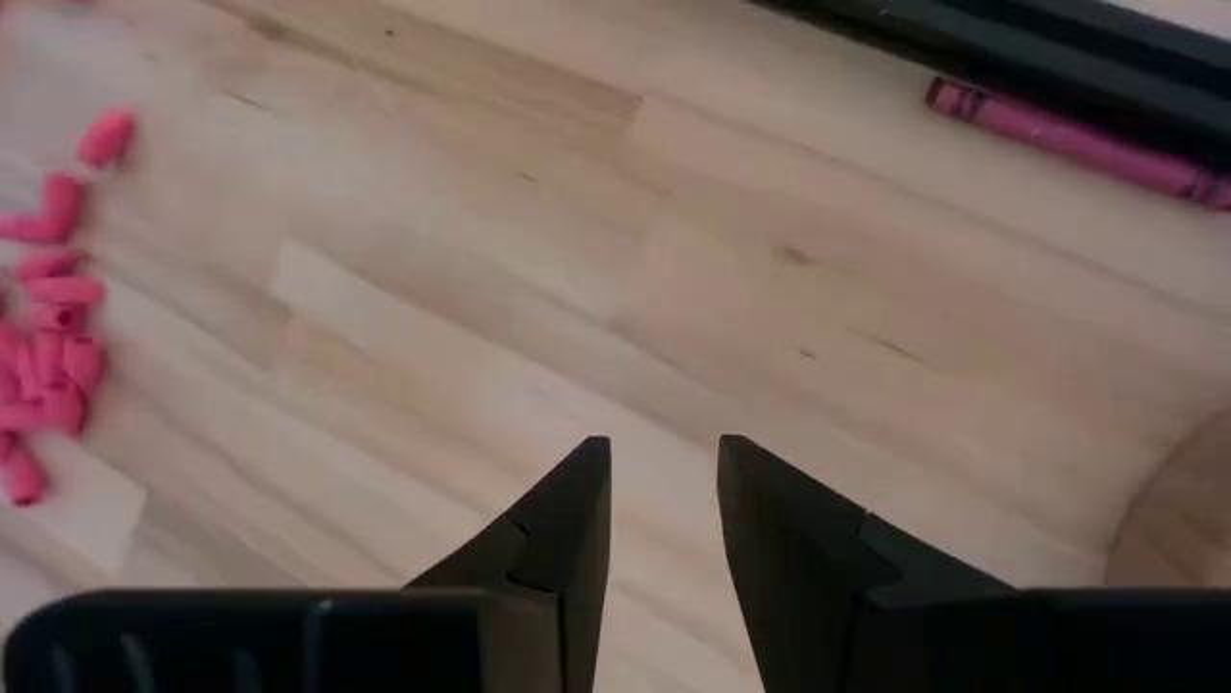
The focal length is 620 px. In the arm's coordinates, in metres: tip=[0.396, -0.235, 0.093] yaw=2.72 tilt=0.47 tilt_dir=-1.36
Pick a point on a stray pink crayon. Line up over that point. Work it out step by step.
Stray pink crayon: pixel (1160, 172)
Going straight down, the gripper lands at: (726, 415)
Gap right in the image ≈ 0.111 m
Gap up in the image ≈ 0.066 m
Image right, in the arm's axes = (cos(yaw), sin(yaw)) = (cos(2.72), sin(2.72)) = (-0.912, 0.409)
Image up, in the arm's axes = (-sin(yaw), cos(yaw)) = (-0.409, -0.912)
Move = gap right × image right + gap up × image up = 0.111 × (-0.912, 0.409) + 0.066 × (-0.409, -0.912) = (-0.128, -0.015) m
Target = tip + move = (0.396, -0.235) + (-0.128, -0.015) = (0.268, -0.250) m
Length of the move = √((-0.128)² + (-0.015)²) = 0.129 m
Already lined up (within 0.02 m)? 0.129 ≥ 0.02, so no
